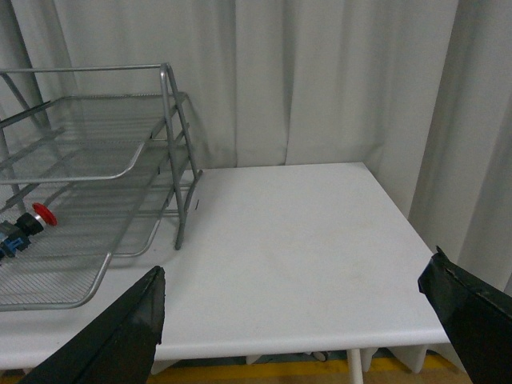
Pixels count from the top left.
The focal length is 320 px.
Q1. Side offset from my fingertips to the rack at pixel (173, 153)?
Options: 14.0 cm to the left | 14.0 cm to the right
A1. 14.0 cm to the left

Q2. Side offset from my fingertips to the button at pixel (25, 226)?
Options: 29.4 cm to the right | 29.4 cm to the left
A2. 29.4 cm to the left

Q3. How much further along its pointing direction must the tool tip go to reach the level of the button at pixel (25, 226)?
Options: 24.2 cm | 46.7 cm | 90.0 cm | 12.5 cm
A3. 24.2 cm

Q4. Can you tell how far the rack at pixel (173, 153) is from the camera?
Options: 50.3 cm | 35.0 cm
A4. 50.3 cm

